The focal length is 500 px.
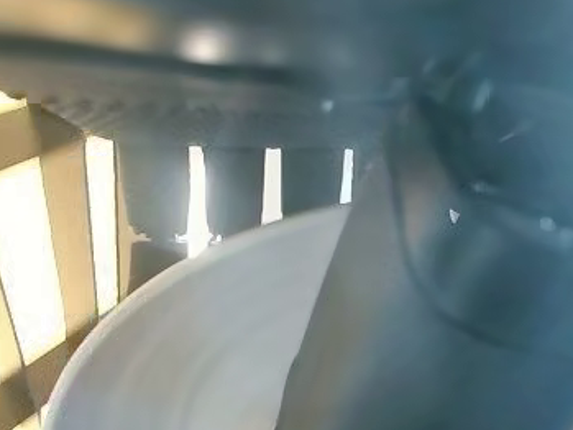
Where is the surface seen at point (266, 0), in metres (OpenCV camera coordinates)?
(-0.002, -0.021, 0.052)

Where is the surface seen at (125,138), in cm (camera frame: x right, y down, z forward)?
(-2.3, -1.1, 7.4)

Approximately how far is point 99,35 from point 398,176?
0.036m

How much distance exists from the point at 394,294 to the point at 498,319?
0.44 inches

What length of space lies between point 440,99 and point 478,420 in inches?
1.47

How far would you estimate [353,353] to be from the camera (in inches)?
2.34

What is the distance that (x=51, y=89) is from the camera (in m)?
0.067

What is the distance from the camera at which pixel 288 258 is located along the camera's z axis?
8.8cm

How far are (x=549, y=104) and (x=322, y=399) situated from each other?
4.5cm

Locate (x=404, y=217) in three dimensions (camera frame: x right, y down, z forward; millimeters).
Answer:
(13, 0, 54)

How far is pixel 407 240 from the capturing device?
54mm

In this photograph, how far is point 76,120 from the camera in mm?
75

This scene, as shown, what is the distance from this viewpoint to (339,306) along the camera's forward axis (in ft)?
0.201

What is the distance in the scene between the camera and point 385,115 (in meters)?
0.059

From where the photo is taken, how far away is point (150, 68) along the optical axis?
5.9 centimetres

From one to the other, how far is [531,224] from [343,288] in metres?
0.022

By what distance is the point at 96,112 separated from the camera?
0.069 meters
